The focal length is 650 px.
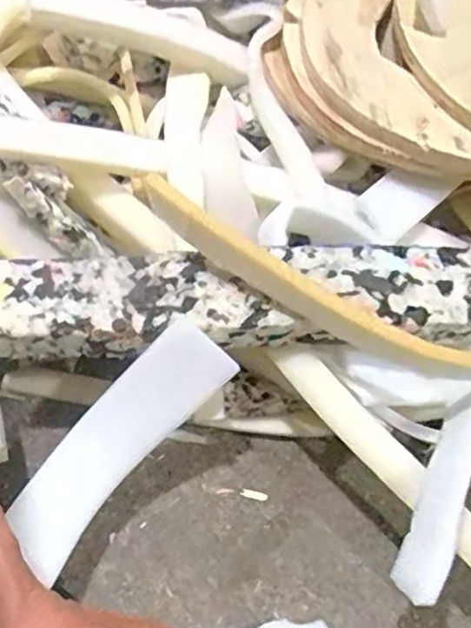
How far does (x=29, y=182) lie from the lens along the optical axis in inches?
21.26

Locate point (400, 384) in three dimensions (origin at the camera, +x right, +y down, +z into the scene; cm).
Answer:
(12.7, 5.8, 52.7)

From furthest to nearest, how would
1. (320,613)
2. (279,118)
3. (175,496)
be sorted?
(279,118) > (175,496) > (320,613)

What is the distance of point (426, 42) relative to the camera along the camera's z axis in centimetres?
61.2

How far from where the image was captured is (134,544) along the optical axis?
0.49 metres

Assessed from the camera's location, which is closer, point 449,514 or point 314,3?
point 449,514

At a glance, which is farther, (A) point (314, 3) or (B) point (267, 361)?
(A) point (314, 3)

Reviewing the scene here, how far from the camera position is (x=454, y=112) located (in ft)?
2.00

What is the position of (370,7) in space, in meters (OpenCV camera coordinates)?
(0.121, -0.280, 0.673)

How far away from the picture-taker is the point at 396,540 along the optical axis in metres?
0.52

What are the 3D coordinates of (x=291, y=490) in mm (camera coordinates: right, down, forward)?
(46, 148, 537)

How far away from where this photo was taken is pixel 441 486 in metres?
0.45

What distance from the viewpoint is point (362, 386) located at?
1.681 feet

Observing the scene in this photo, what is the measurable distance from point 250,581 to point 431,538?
0.15 m

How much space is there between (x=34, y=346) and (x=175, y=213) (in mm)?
145

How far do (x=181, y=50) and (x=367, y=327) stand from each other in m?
0.34

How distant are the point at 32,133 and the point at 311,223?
0.25m

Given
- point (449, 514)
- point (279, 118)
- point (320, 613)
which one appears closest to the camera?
point (449, 514)

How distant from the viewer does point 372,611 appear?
48.0cm

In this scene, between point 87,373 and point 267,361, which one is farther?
point 87,373

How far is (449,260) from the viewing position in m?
0.55

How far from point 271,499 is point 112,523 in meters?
0.13

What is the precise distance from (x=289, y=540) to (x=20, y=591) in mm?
270
